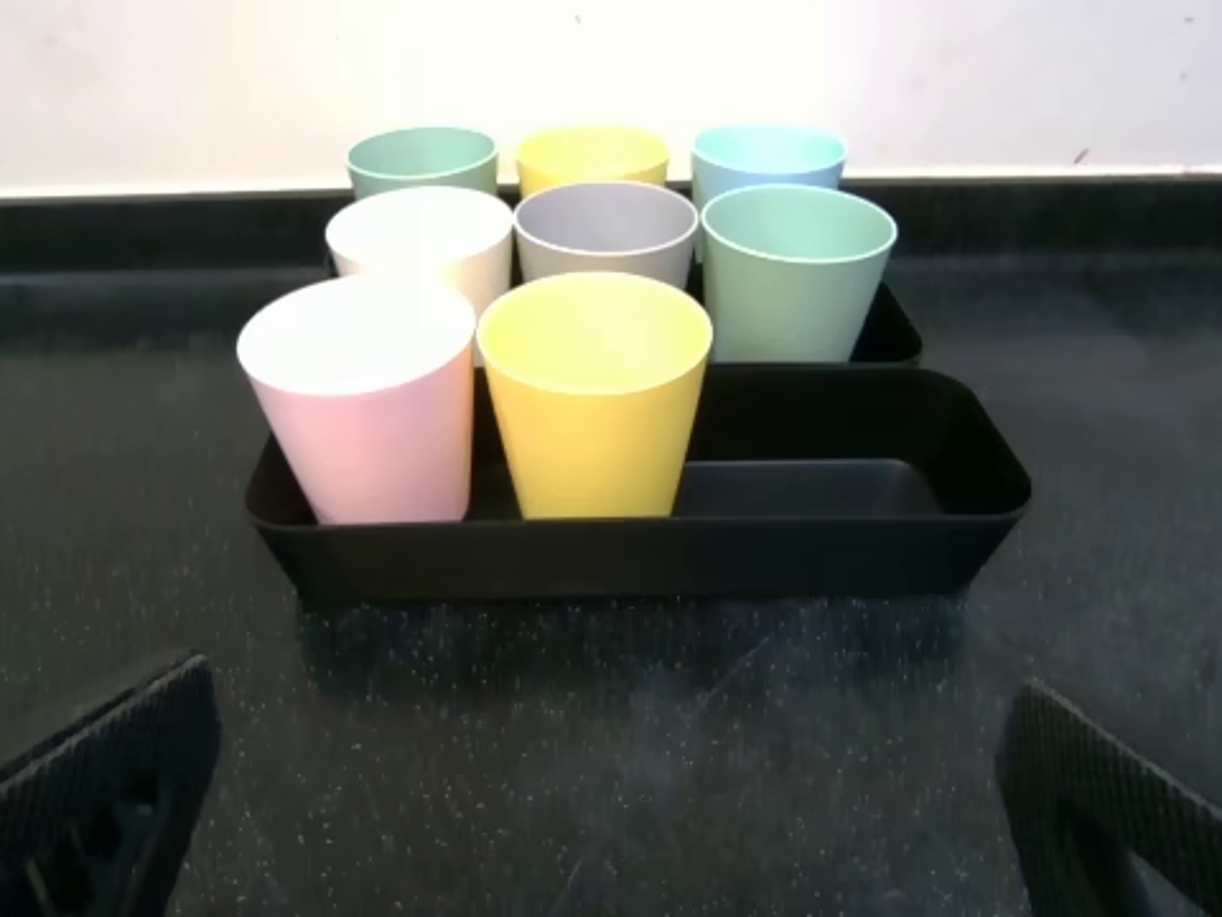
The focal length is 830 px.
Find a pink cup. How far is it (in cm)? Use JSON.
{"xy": [362, 396], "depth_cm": 24.1}
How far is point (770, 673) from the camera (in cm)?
27.1
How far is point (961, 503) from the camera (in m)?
0.310
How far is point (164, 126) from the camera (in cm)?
46.1
